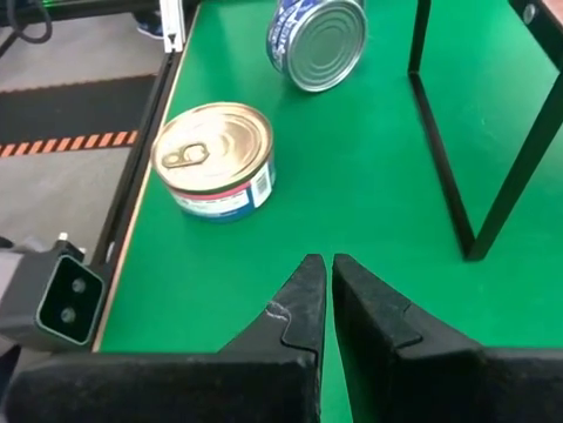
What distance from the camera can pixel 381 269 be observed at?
0.802 feet

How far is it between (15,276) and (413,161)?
10.77 inches

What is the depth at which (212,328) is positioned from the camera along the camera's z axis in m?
0.24

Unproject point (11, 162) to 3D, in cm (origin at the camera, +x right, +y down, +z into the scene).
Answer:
(-112.9, -20.4, 163.1)

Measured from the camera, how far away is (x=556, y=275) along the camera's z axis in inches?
8.88

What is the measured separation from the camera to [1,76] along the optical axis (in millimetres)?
2088

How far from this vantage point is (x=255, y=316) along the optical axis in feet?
0.78

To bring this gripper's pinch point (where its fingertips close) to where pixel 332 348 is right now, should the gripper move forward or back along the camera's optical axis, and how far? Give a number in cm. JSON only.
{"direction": "forward", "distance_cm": 11.1}

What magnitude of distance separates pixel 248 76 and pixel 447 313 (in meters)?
0.29

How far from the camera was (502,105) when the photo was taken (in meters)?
0.32

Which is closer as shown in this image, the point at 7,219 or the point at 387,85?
the point at 387,85

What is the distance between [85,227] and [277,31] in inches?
49.69

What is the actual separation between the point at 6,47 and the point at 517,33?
274.2 cm

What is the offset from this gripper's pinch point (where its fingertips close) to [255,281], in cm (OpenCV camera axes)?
(-3.2, 2.8, 14.4)

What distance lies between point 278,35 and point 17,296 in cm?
25.7

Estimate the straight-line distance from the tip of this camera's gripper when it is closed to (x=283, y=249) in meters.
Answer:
0.16

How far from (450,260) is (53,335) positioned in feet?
0.78

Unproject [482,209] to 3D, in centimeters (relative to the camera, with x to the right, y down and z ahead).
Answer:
(14.1, -0.1, 26.0)

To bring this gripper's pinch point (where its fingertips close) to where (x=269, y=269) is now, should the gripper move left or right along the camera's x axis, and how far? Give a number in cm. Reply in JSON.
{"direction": "left", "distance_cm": 2.3}

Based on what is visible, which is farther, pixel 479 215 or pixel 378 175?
pixel 378 175

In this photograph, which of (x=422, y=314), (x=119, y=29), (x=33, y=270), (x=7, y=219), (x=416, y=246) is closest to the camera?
(x=422, y=314)

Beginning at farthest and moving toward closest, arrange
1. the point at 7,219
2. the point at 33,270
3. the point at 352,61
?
the point at 7,219 > the point at 352,61 > the point at 33,270

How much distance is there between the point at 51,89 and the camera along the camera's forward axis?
76.40 inches

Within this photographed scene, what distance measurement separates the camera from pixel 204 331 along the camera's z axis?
0.774 feet

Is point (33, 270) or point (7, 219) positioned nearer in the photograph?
point (33, 270)

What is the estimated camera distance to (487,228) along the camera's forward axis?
0.21 metres

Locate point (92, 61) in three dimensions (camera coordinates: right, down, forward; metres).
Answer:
(-1.008, -0.799, 2.063)
